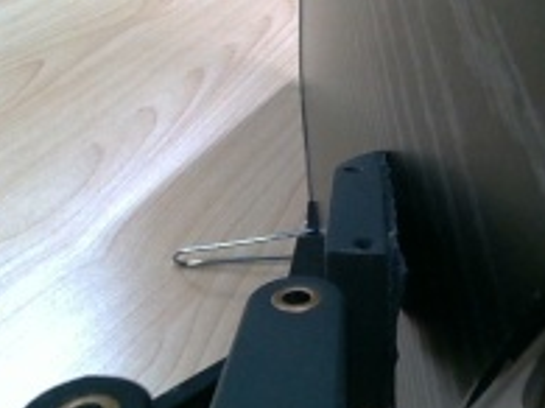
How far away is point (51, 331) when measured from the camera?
284 millimetres

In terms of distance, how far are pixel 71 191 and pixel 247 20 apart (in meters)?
0.188

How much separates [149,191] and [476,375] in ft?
0.936

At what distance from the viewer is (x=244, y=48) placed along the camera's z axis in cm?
42.3

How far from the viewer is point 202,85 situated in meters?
0.393

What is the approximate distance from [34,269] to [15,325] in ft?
0.090

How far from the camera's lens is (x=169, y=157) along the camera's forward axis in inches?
13.96

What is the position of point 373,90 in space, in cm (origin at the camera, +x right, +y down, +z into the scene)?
(2.5, -2.8, 14.9)

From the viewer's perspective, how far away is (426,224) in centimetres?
8.9

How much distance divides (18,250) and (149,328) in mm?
70

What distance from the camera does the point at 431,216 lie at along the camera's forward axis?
87 millimetres

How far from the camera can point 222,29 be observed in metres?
0.428

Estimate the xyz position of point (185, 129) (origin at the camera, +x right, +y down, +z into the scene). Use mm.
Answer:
(-49, -44, 369)

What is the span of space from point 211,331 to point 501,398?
9.74 inches

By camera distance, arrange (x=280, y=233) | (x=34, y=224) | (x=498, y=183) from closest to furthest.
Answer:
(x=498, y=183)
(x=34, y=224)
(x=280, y=233)

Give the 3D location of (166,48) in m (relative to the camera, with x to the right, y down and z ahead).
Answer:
(-0.065, -0.099, 0.402)

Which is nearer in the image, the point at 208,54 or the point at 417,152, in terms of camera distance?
the point at 417,152

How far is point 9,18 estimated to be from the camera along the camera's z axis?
0.380 m

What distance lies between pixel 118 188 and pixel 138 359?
9.3cm

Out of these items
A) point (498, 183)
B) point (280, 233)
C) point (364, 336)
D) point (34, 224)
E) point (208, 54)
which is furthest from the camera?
point (208, 54)

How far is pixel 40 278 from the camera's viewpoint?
29.7cm

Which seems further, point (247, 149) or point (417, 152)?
point (247, 149)

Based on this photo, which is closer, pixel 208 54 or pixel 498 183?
pixel 498 183
